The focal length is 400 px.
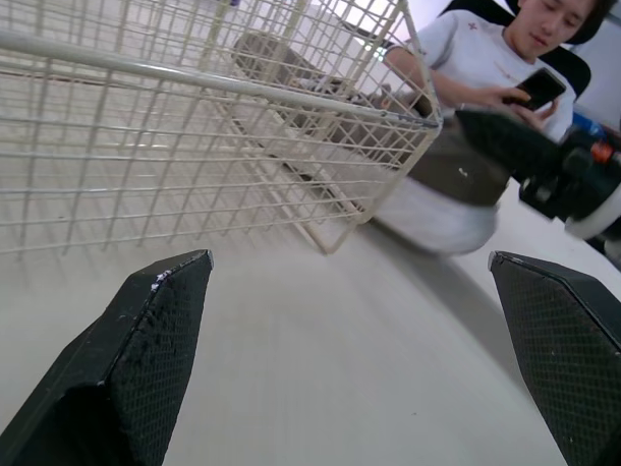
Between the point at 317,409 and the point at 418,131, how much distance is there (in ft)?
0.489

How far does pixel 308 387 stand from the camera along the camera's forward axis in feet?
0.583

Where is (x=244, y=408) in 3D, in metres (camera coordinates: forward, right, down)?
(0.156, -0.026, 0.069)

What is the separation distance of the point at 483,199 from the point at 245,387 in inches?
8.47

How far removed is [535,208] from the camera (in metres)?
0.269

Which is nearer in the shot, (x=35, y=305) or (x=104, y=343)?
(x=104, y=343)

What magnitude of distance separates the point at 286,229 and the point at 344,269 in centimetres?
4.4

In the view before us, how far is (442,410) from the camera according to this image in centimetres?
20.4

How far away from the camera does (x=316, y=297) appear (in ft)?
0.727

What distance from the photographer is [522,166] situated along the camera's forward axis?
252 millimetres

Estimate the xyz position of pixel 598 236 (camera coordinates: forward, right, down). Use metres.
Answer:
(0.248, 0.182, 0.002)

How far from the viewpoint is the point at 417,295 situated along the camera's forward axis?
270 mm

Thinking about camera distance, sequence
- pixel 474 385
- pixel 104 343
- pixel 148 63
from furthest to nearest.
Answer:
pixel 474 385
pixel 148 63
pixel 104 343

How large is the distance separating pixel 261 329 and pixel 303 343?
0.022m

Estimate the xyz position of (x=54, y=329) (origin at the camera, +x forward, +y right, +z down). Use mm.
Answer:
(144, -92, 35)

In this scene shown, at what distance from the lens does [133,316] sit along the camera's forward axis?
0.215ft

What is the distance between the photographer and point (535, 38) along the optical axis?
0.996 metres

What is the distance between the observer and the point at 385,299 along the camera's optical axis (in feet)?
0.819

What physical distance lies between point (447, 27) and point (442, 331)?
1010mm

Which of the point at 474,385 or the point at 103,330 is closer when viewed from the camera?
the point at 103,330

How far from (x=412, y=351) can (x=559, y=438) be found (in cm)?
15.7

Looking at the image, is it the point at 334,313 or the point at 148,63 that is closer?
the point at 148,63

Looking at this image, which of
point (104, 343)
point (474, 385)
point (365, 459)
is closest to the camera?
point (104, 343)
